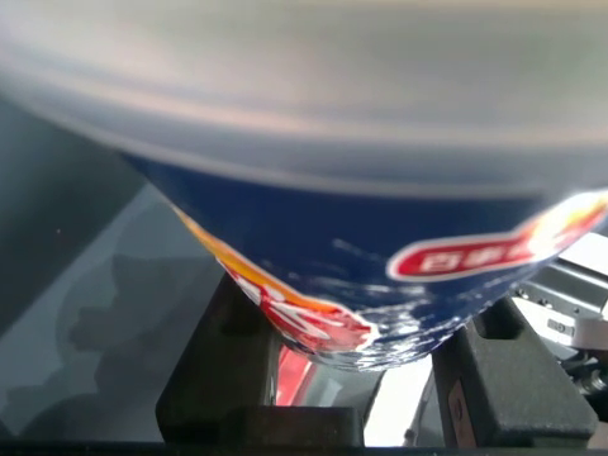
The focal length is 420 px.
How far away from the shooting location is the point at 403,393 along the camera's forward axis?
37.6 centimetres

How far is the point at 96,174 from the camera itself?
293 millimetres

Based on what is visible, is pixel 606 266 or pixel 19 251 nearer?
pixel 19 251

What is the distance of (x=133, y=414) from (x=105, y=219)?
0.13 meters

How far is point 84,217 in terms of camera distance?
0.28 m

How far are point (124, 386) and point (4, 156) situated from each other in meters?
0.18

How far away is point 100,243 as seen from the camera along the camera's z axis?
10.57 inches

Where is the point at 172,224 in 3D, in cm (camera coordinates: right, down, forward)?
(-8.9, -0.2, 28.3)

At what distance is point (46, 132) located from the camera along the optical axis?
0.30 meters

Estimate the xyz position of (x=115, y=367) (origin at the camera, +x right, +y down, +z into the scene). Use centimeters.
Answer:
(-10.6, 7.9, 23.3)

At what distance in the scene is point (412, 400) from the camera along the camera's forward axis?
0.38 metres

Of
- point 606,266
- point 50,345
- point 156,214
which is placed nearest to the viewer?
point 50,345

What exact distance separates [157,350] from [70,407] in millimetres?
51

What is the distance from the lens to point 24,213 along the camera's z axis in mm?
269

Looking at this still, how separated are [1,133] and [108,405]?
0.21 metres

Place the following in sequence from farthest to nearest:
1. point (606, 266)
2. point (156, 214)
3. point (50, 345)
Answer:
point (606, 266), point (156, 214), point (50, 345)

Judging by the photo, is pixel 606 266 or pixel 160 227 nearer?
pixel 160 227

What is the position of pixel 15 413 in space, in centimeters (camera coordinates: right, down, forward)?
(-15.0, 9.7, 21.5)

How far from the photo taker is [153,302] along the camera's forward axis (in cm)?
25.5

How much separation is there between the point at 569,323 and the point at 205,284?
41.8cm

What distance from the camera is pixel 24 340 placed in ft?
0.77

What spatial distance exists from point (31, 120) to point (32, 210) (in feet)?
0.26
